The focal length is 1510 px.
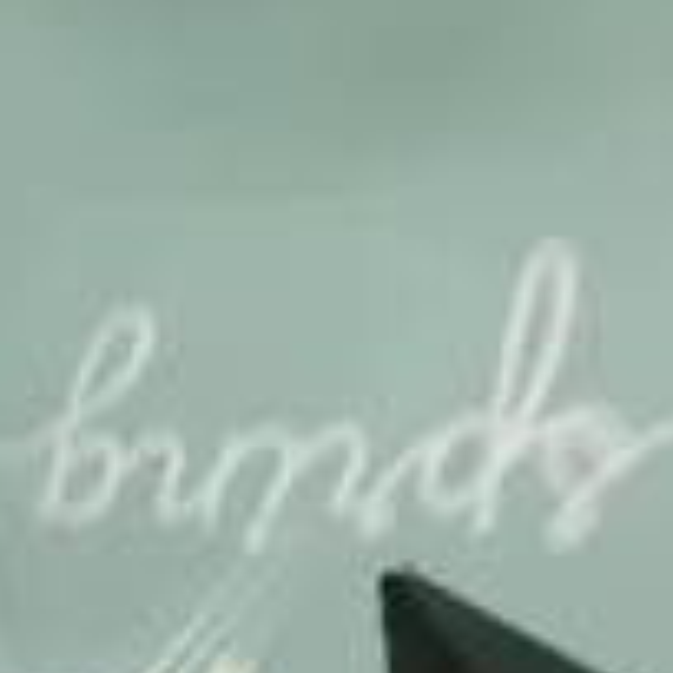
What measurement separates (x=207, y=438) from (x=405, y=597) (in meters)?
0.07

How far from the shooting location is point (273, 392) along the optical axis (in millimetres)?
245

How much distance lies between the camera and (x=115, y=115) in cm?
23.7

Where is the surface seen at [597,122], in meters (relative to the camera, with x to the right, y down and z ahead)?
(0.035, -0.029, 0.215)

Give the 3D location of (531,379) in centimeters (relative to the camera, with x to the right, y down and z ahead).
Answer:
(2.8, 0.6, 23.1)

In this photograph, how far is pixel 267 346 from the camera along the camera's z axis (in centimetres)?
24.3

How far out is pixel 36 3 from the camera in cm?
23.4

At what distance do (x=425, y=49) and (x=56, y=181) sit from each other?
2.57 inches

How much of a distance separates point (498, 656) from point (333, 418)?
0.08 metres

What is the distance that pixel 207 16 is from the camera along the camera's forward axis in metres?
0.23

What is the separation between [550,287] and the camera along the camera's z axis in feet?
0.74

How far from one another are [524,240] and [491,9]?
33 mm

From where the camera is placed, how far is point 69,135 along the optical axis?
0.24 m

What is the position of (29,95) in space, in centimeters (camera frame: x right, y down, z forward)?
(-4.9, -3.9, 24.0)

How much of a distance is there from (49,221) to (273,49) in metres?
0.05

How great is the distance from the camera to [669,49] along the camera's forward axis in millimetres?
208

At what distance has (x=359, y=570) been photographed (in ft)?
0.83

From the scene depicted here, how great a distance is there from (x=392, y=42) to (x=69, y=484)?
9.9 cm
